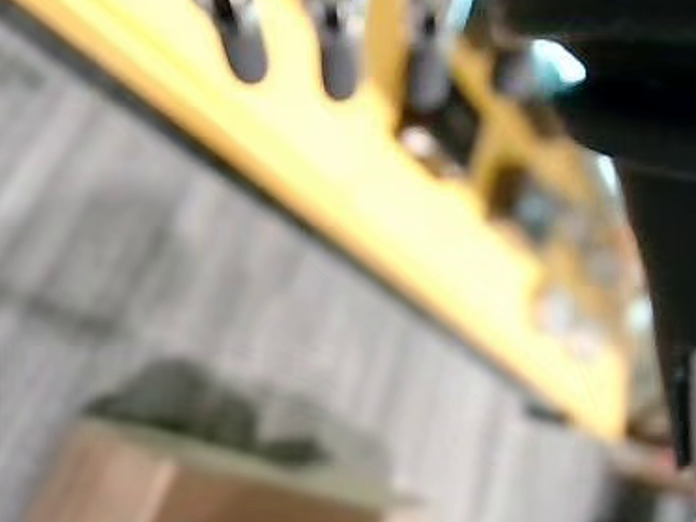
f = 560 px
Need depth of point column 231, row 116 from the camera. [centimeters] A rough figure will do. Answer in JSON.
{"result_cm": 46}
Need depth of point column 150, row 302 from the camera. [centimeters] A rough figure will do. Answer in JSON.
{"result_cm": 65}
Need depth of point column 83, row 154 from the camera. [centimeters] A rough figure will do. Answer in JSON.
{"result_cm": 58}
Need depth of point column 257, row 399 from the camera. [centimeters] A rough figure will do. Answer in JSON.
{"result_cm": 78}
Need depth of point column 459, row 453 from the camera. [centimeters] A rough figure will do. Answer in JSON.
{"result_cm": 121}
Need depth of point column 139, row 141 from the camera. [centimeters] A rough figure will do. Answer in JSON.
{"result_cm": 62}
